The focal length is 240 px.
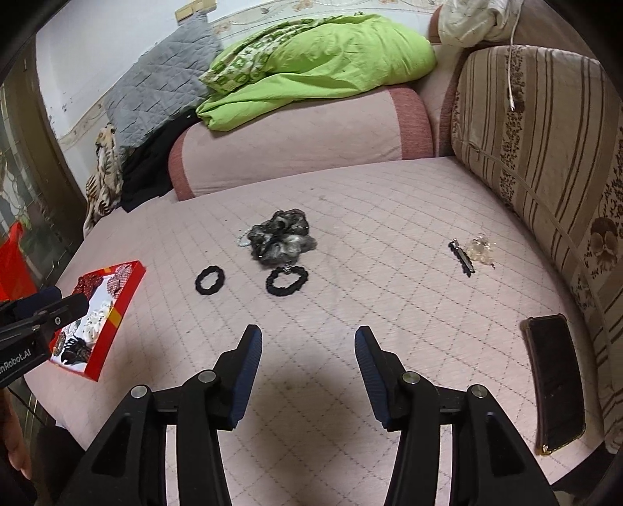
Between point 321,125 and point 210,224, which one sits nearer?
point 210,224

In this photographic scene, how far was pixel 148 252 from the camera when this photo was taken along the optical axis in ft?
1.56

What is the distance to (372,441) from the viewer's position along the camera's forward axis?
0.532 ft

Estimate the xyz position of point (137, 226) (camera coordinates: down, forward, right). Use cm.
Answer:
(-12.9, 59.9, -52.7)

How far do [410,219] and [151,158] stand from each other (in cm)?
83.6

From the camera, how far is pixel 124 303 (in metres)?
0.35

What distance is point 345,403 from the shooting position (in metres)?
0.20

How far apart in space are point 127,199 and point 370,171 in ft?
2.91

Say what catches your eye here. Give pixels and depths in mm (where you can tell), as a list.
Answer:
- striped cushion (545, 129)
- hairpin (461, 258): 278 mm
- clear trinket (482, 249)
- phone (553, 383)

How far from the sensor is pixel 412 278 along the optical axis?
0.919 ft

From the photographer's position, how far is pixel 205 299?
1.101 feet

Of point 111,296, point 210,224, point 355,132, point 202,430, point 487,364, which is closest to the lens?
point 202,430

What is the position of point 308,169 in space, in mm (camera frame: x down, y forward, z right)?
(-263, 597, 2)

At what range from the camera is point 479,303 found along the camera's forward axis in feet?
0.75

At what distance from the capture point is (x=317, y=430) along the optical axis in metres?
0.18

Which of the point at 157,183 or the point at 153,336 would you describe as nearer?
the point at 153,336

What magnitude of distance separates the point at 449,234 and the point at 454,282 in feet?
0.32

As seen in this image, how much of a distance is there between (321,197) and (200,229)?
10.50 inches
